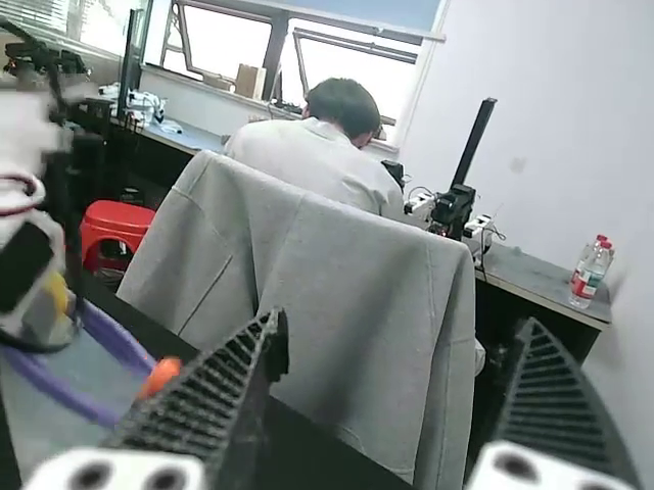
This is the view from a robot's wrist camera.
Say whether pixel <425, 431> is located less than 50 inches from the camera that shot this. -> Yes
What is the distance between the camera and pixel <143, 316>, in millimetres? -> 642 millimetres
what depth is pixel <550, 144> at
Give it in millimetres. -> 2011 millimetres
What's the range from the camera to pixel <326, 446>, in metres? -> 0.502 metres
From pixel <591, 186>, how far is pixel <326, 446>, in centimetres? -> 189.1 centimetres
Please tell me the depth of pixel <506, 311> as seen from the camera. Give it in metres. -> 1.588 metres
